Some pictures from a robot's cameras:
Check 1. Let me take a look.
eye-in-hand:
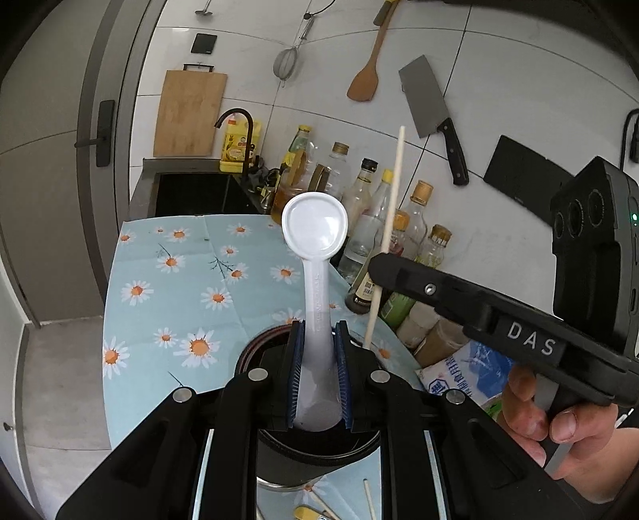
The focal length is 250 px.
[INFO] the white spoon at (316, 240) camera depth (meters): 0.132
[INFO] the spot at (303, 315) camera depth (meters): 0.412
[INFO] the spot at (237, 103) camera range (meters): 0.816
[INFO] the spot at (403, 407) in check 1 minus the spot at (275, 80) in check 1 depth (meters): -0.757
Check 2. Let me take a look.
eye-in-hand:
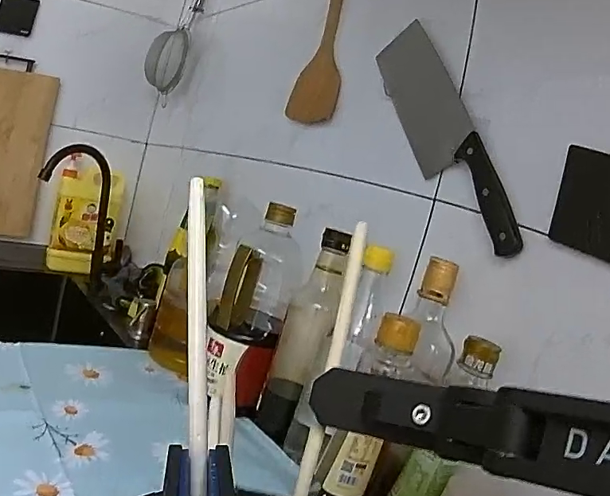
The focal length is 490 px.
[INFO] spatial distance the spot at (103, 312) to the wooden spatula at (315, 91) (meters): 0.506
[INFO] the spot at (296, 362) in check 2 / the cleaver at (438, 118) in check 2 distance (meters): 0.307
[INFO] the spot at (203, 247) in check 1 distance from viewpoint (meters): 0.479
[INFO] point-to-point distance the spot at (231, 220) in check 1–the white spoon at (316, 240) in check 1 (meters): 0.539
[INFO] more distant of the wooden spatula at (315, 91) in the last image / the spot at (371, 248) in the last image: wooden spatula at (315, 91) in the last image
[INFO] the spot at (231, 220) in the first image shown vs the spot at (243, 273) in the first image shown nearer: spot at (243, 273) in the first image shown
